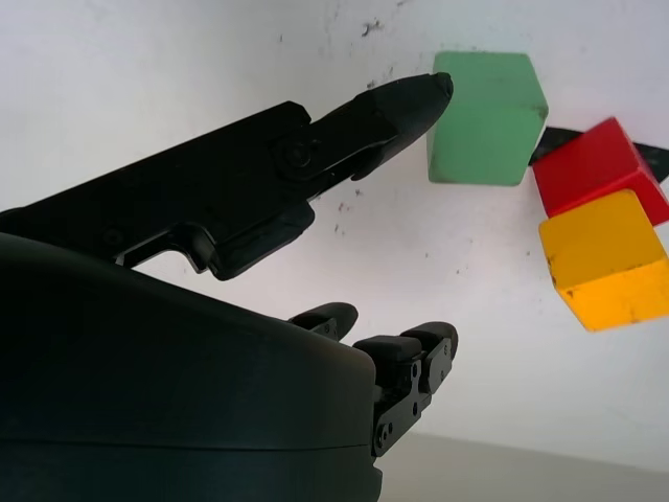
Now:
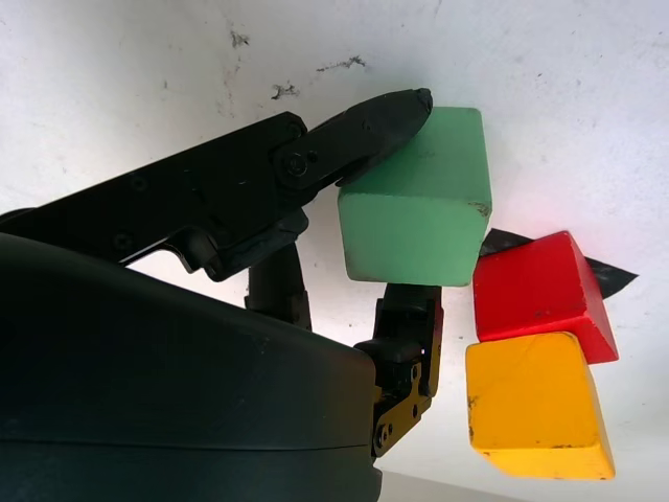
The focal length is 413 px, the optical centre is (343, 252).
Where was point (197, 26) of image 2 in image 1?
out of view
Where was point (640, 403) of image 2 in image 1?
out of view
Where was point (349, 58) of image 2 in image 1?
out of view
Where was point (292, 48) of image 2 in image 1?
out of view
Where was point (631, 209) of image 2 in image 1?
[668, 85]
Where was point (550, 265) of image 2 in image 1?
[601, 144]
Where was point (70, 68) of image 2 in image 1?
[209, 38]
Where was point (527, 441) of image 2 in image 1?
[603, 272]
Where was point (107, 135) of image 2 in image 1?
[230, 93]
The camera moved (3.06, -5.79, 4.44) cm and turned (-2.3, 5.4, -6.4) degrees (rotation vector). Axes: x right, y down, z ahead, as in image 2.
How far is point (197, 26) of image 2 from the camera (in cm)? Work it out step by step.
In image 1: out of view, so can't triangulate
Depth by eye ~ 14.1 cm
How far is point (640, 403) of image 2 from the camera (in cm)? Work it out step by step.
In image 1: out of view, so can't triangulate
Depth by eye ~ 34.0 cm
